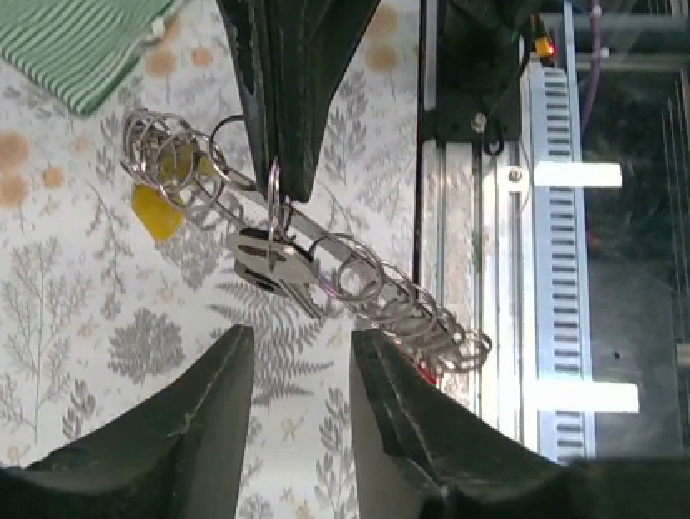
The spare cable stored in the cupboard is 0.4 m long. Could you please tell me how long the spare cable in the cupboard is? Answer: The spare cable in the cupboard is 0.4 m long.
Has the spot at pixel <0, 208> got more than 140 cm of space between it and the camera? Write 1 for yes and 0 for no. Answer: 0
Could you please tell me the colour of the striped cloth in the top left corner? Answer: The striped cloth is green with paler stripes.
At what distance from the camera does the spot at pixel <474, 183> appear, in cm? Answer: 53.9 cm.
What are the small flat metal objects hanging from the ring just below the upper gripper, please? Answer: Keys
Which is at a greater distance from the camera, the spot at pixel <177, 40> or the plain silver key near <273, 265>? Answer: The spot at pixel <177, 40>.
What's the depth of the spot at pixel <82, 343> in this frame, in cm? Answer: 51.1 cm.
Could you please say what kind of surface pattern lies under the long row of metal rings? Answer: A printed plant pattern
